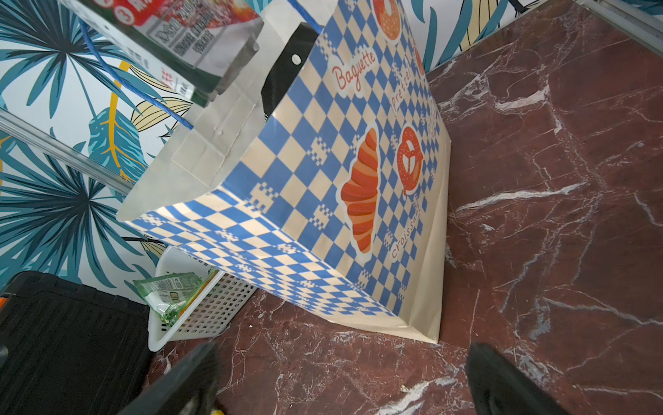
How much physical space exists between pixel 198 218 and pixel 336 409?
0.288 m

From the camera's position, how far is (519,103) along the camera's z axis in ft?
1.207

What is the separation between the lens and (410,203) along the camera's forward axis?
24.2 cm

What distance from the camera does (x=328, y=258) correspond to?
0.162 m

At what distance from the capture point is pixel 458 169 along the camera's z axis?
0.375m

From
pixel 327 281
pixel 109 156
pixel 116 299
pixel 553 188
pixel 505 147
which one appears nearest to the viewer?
pixel 327 281

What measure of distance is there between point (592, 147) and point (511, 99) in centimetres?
13.2

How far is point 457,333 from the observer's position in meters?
0.275

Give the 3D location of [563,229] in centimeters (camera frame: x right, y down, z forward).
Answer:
(24.0, 2.1, 26.1)

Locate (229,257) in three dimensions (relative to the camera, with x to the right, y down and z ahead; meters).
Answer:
(-0.073, 0.033, 0.192)

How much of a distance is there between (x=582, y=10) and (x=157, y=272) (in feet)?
2.910

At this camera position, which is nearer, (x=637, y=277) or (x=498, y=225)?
(x=637, y=277)

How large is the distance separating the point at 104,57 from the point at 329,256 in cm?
73.7

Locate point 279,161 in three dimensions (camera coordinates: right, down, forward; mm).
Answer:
(-26, -22, 133)

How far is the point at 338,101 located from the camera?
162mm

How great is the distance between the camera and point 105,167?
0.833 m

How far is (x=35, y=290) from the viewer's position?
0.515m

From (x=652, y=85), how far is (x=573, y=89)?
69 millimetres

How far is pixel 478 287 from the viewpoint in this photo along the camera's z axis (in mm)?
285

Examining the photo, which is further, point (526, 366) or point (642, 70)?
point (642, 70)

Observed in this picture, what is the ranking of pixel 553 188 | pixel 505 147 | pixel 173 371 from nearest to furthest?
1. pixel 173 371
2. pixel 553 188
3. pixel 505 147

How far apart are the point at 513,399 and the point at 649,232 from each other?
0.914 feet
